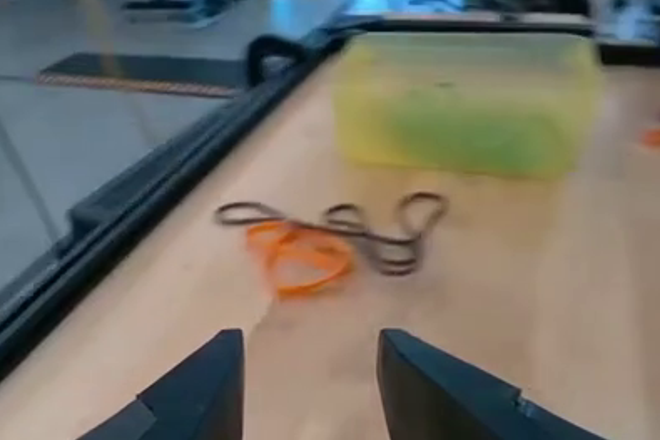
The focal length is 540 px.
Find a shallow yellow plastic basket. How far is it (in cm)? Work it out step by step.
Location: (463, 102)
Opposite edges: (335, 105), (595, 105)
Size in the image = 595 − 335 = 260 px
Real size ≈ 17.4 cm
Distance from the camera = focal length × real size ÷ size in the image = 540 × 17.4 ÷ 260 = 36.1 cm
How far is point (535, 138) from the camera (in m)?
0.372
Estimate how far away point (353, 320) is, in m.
0.301
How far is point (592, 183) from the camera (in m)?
0.380
